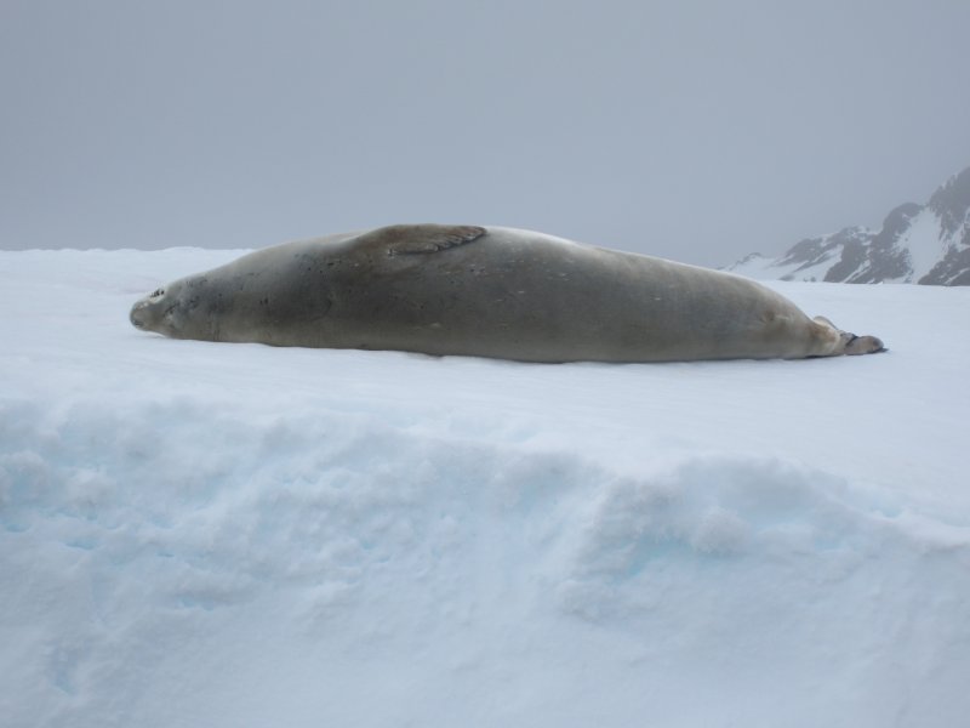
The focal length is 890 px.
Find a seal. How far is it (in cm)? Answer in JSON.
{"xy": [488, 303], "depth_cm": 259.0}
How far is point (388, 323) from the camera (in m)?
2.606
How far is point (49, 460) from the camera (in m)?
1.642
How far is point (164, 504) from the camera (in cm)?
160.3
